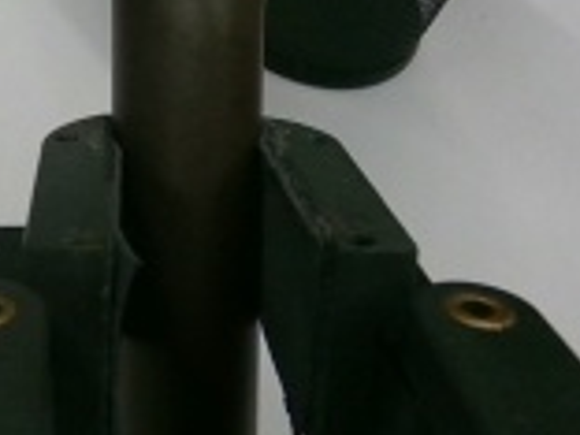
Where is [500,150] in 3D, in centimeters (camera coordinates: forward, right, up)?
(28.5, 6.7, 2.3)

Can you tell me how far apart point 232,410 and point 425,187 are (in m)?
0.187

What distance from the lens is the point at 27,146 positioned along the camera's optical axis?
22.1 centimetres

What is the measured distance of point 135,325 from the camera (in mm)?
82

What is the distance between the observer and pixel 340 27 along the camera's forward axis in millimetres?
255

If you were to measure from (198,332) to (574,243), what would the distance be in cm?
21.3

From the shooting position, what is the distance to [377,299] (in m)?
0.069

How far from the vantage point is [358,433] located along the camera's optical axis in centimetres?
7.4

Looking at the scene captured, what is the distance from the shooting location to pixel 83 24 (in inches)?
9.89

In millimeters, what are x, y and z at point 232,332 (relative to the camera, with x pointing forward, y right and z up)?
(85, -6, -12)

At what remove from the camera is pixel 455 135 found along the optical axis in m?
0.282

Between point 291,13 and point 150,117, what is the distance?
7.10 inches

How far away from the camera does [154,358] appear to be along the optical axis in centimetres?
8.3

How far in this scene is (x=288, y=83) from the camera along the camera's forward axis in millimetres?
269

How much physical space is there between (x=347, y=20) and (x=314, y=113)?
1.23 inches

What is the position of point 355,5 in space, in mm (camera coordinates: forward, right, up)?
(248, 19, 64)
